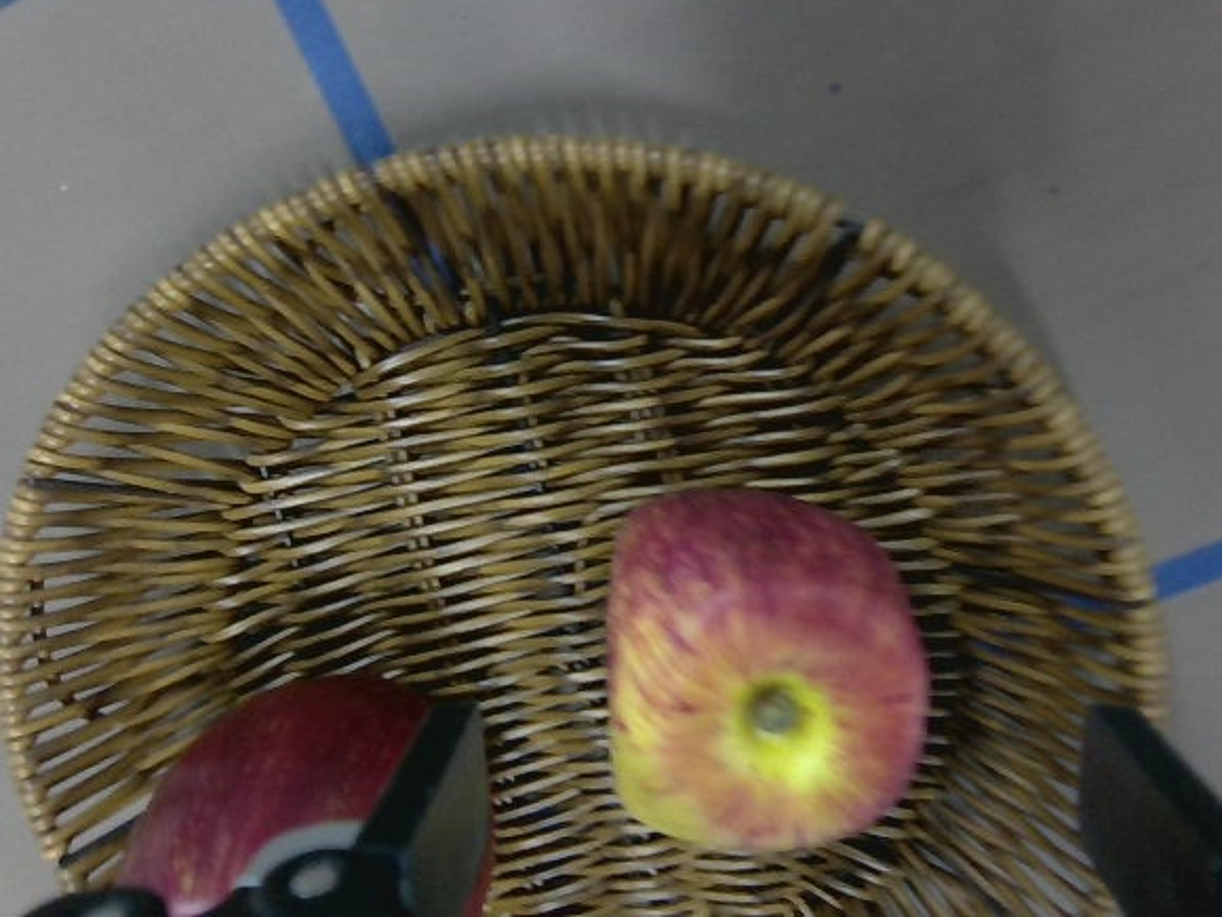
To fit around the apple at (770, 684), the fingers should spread 5.9 cm.
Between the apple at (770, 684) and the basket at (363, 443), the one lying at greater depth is the basket.
